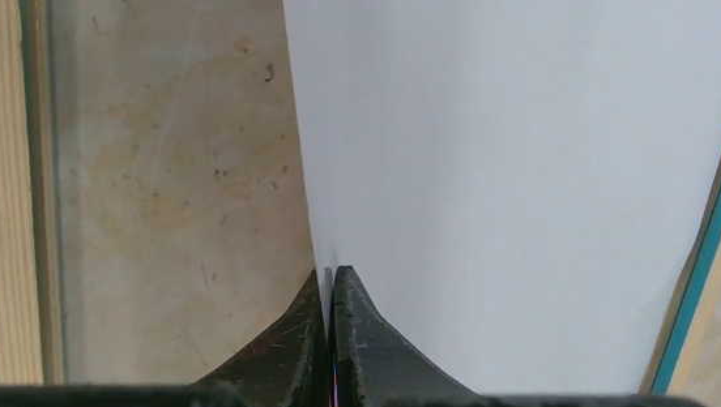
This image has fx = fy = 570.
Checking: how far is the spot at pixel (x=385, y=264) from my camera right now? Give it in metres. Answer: I'd estimate 0.233 m.
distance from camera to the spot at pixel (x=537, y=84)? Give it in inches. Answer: About 9.3 in.
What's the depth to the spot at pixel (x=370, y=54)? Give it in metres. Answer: 0.203 m.
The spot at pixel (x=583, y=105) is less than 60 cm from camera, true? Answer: Yes
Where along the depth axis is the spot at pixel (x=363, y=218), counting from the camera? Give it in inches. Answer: The spot at pixel (x=363, y=218) sits about 8.7 in away.
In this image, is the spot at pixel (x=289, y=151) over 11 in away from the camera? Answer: No
